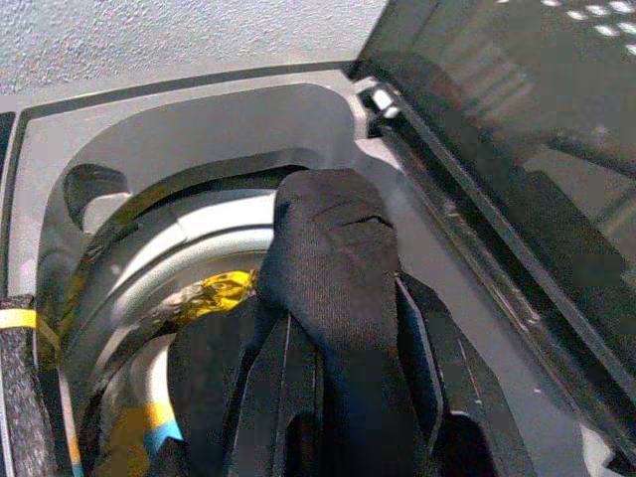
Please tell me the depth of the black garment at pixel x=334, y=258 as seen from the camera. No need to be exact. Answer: Maybe 0.09 m.
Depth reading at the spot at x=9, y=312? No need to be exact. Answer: It's roughly 0.19 m from the lens.
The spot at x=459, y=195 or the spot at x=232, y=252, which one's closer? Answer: The spot at x=459, y=195 is nearer.
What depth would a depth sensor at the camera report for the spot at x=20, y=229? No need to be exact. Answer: Looks like 0.21 m.
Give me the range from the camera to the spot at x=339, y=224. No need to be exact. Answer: Around 0.10 m.
